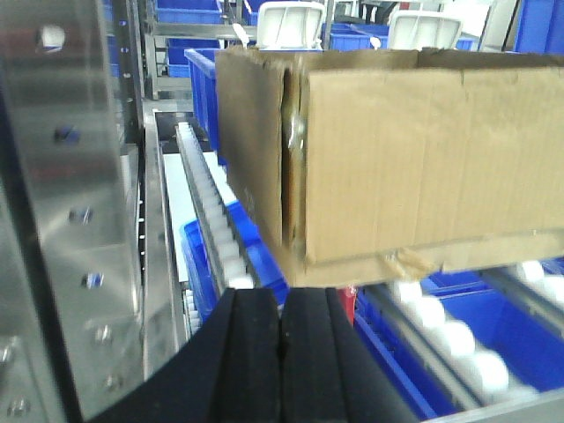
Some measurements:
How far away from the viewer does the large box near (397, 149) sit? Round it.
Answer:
13 in
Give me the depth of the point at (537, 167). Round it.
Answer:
15 in
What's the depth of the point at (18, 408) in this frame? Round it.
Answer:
11 in
